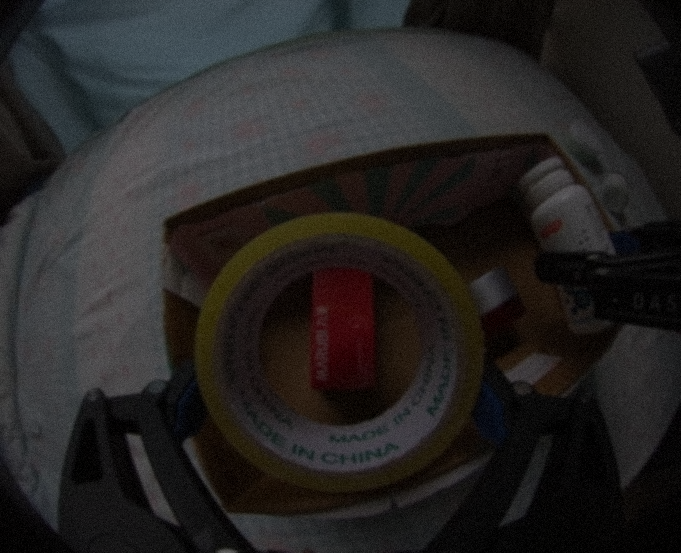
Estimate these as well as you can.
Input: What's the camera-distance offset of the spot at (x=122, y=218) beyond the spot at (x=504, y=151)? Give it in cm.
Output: 10.1
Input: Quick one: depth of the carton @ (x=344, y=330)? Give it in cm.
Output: 16.2
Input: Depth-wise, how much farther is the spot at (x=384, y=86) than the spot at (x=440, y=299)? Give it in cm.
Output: 24.5
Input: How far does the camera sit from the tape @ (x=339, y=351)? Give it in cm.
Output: 15.7
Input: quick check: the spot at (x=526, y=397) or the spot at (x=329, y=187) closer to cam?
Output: spot at (x=526, y=397)
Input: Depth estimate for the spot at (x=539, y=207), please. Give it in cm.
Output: 12.2
